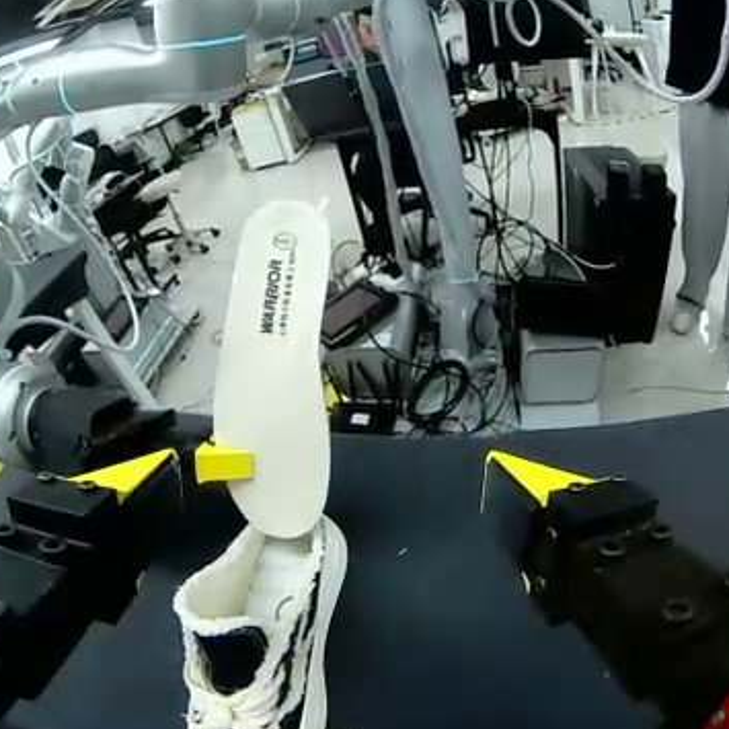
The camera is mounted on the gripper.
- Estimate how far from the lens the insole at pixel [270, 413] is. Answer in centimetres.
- around 29.0 cm
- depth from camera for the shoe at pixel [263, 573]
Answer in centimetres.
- around 30.1 cm
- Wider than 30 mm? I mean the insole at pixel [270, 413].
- yes
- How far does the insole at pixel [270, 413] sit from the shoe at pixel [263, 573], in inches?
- around 5.7 in
